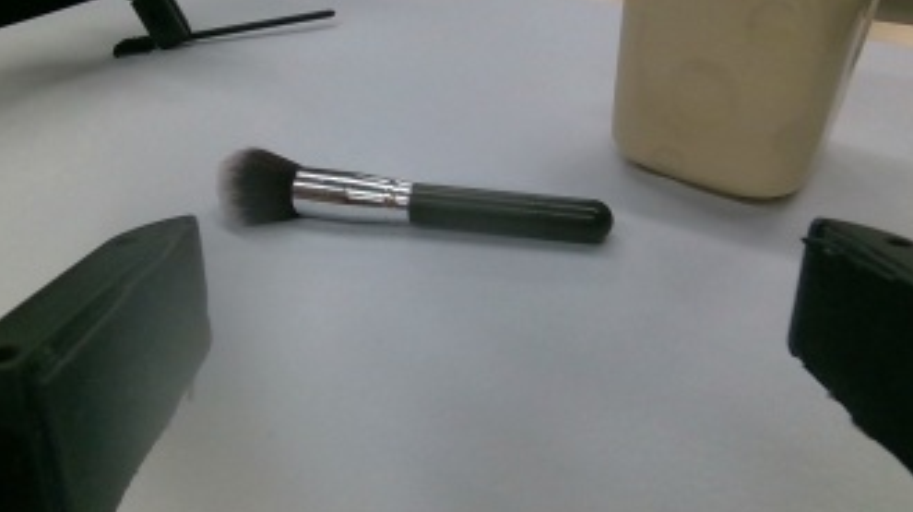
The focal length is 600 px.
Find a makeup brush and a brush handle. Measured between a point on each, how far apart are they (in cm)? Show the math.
Makeup brush: at (410, 200), depth ≈ 24.2 cm
Brush handle: at (510, 214), depth ≈ 23.4 cm
Difference across the image ≈ 3.9 cm
Depth difference = 24.2 − 23.4 = 0.8 cm
Total distance = √(difference across the image² + depth difference²) = √(3.9² + 0.8²) = 4.0 cm
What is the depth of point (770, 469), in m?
0.157
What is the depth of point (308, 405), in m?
0.184
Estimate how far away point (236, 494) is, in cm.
16.2
